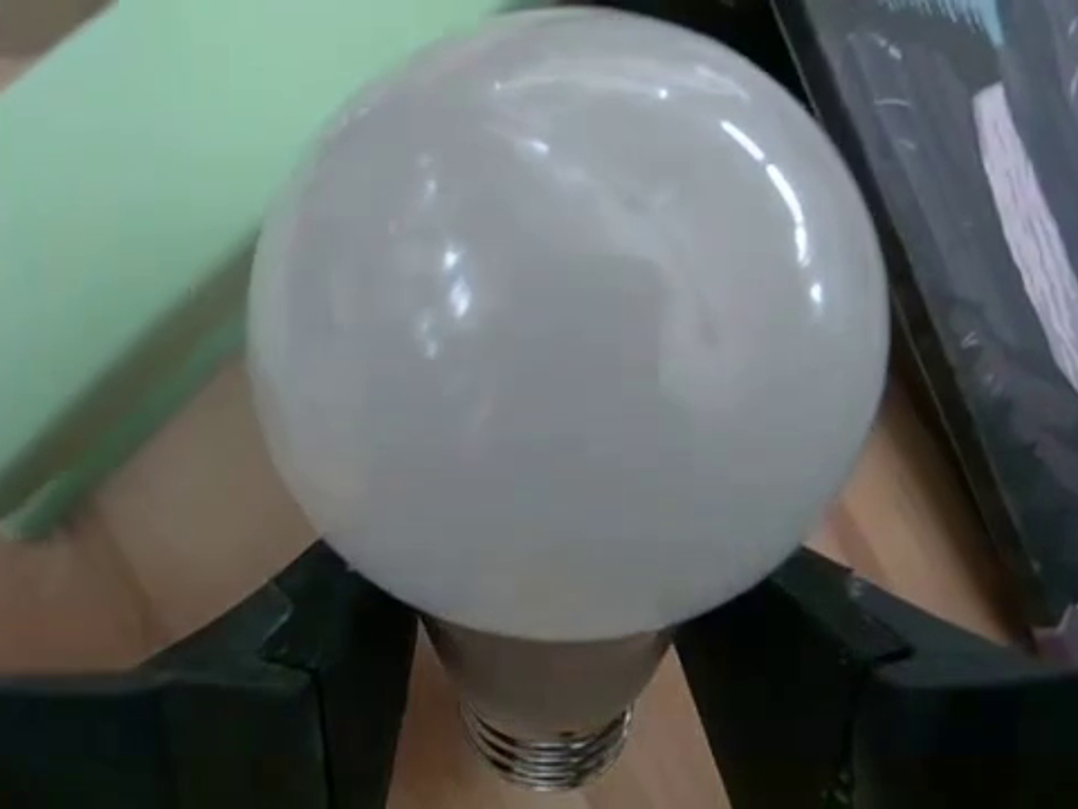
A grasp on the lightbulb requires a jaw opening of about 54mm.
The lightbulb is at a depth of 57mm.
